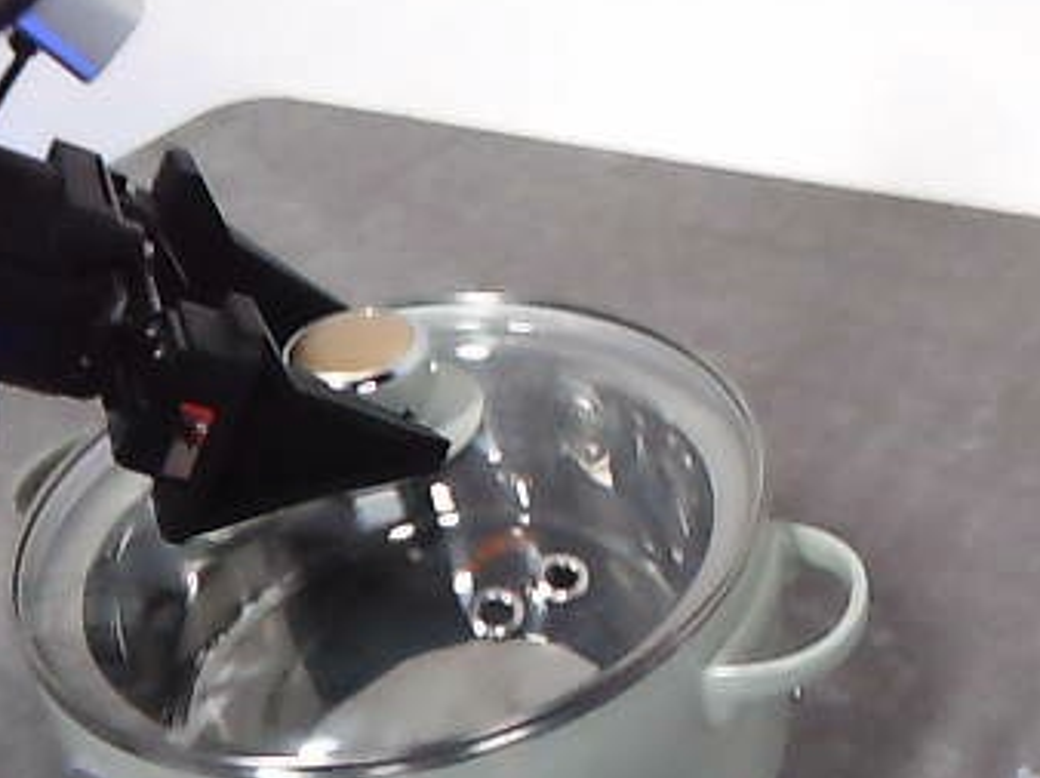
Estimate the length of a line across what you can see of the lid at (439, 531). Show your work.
True size ≈ 22.8 cm
Endpoints: (57, 697), (740, 401)
Size in the image = √((740 − 57)² + (697 − 401)²) = 744 px
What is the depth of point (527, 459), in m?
0.522
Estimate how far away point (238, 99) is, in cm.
110.0
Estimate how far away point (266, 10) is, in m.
1.029
